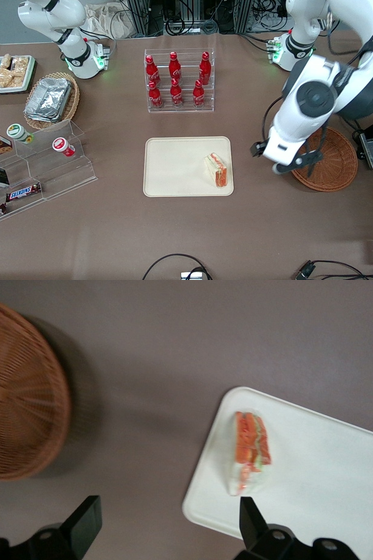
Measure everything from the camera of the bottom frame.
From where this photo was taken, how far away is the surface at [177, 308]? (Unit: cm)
Around 36.5 cm

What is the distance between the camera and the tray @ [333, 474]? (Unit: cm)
Around 39.4 cm

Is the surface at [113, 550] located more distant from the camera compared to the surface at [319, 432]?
Yes

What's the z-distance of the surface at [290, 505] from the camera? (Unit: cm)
Around 41.3 cm

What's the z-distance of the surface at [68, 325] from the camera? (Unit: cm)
Around 38.8 cm

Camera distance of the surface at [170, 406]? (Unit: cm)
Around 40.0 cm

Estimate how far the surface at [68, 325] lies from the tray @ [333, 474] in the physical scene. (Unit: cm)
Around 50.8 cm

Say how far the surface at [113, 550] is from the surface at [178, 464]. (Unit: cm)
Around 23.9 cm

